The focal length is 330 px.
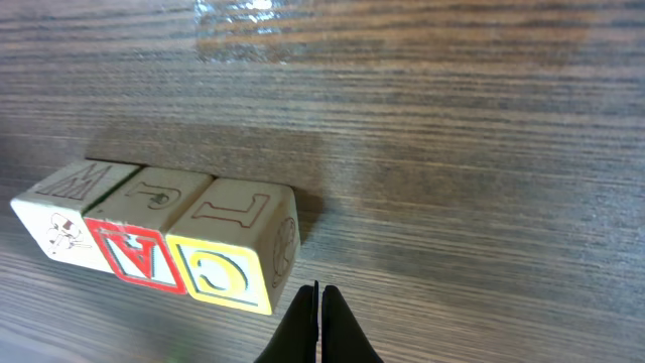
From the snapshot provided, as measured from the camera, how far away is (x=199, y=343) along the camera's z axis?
0.196 meters

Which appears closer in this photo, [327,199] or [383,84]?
[383,84]

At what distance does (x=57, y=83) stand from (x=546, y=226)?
0.162 m

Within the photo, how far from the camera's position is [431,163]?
0.298ft

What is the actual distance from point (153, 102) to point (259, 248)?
0.195 ft

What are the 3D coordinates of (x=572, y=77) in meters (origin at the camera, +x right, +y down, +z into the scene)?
(0.056, -0.023, 0.071)

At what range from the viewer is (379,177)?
0.321 feet

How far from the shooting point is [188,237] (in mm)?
91

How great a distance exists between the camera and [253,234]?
0.294 ft

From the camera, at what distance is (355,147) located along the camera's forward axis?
0.310ft

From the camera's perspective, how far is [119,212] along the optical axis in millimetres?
99

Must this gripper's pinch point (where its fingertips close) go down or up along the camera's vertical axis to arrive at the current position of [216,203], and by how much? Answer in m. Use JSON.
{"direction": "up", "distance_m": 0.028}

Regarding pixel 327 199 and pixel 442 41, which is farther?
pixel 327 199

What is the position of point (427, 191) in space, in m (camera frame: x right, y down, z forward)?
(0.032, 0.003, 0.096)

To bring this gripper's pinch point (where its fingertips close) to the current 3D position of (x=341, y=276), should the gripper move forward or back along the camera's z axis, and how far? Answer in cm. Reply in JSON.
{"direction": "forward", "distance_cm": 3.2}

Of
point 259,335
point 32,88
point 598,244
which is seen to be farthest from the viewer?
point 259,335

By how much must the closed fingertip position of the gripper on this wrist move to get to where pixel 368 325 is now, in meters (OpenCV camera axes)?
(0.021, 0.027, 0.045)

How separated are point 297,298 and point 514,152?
67 mm

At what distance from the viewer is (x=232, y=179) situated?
11.3cm

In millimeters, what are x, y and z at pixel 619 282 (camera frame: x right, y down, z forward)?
(89, 30, 96)

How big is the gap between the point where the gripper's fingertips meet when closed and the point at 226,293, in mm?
29

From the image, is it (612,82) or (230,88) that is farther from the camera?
(230,88)

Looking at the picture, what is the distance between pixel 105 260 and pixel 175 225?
37 millimetres

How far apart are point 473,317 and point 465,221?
46mm

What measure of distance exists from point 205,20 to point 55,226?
83mm

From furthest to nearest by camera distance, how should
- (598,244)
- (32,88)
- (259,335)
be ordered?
(259,335) → (32,88) → (598,244)

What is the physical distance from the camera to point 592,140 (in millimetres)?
77
